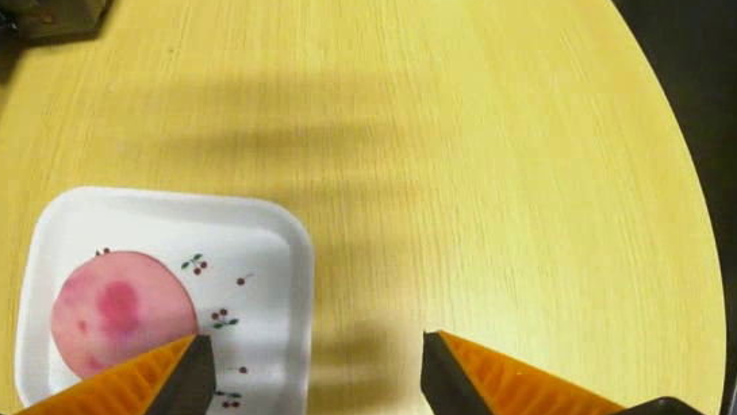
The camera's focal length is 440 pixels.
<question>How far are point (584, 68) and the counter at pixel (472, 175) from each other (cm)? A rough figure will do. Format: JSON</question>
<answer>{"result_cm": 14}</answer>
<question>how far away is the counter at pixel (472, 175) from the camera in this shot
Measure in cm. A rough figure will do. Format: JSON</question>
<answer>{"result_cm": 25}</answer>
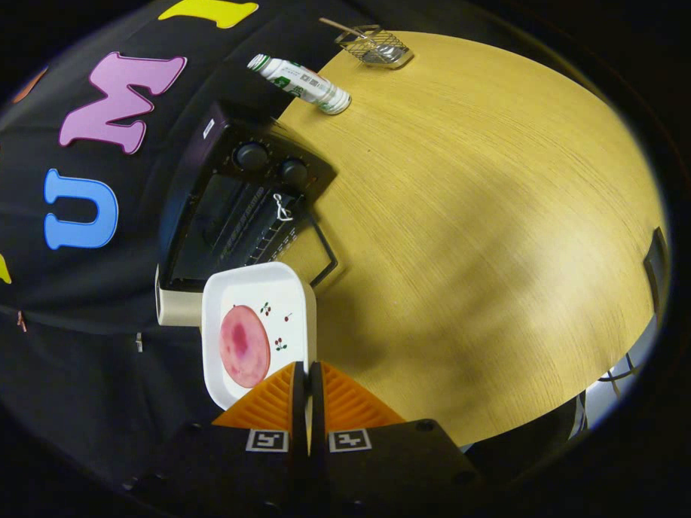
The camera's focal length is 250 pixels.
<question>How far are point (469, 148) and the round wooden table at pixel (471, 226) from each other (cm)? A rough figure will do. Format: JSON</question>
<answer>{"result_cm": 11}</answer>
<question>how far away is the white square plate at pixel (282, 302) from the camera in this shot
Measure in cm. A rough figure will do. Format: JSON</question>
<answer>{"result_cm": 18}</answer>
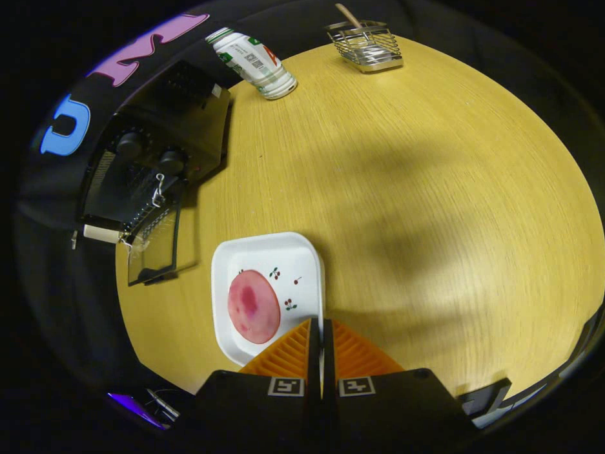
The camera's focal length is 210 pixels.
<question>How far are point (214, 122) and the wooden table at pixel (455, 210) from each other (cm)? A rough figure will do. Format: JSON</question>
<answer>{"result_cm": 34}</answer>
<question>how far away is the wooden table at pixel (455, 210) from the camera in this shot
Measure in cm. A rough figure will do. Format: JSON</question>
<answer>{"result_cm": 14}</answer>
